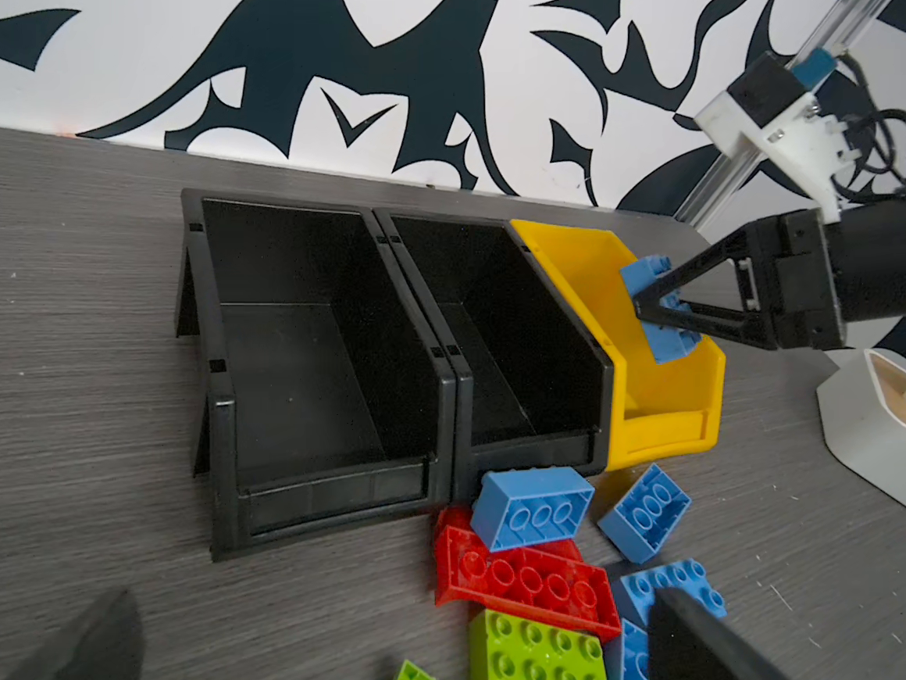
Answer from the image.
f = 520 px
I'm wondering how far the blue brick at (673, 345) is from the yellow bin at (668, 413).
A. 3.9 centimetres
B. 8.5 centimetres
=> B.
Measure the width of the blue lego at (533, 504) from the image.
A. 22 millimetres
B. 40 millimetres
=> B.
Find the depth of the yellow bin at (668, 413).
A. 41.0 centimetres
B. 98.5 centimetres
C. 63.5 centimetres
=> A.
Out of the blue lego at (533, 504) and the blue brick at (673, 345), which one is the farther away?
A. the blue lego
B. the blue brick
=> B.
